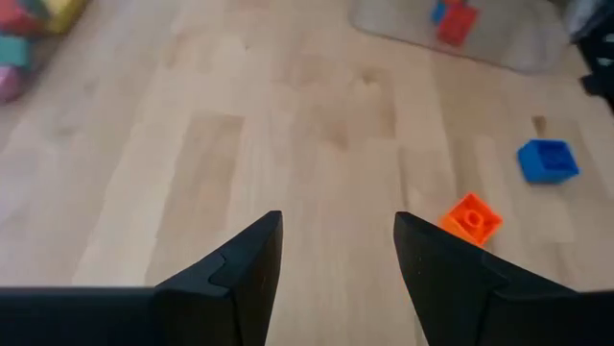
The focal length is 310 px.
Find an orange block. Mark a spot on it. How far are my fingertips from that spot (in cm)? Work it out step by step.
Where the fingertips would meet: pixel (338, 230), depth: about 11.0 cm
Orange block: pixel (471, 220), depth: about 23.2 cm
Forward = object depth - fingertip depth = 23.2 - 11.0 = 12.2 cm
Right of the fingertips: about 11.1 cm
Down from the fingertips: about 1.4 cm
Straight-line distance = sqrt(forward^2 + right^2 + down^2) = sqrt(12.2^2 + 11.1^2 + 1.4^2) = 16.6 cm
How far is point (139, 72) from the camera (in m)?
0.299
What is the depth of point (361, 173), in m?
0.265
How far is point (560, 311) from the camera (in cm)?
4.4
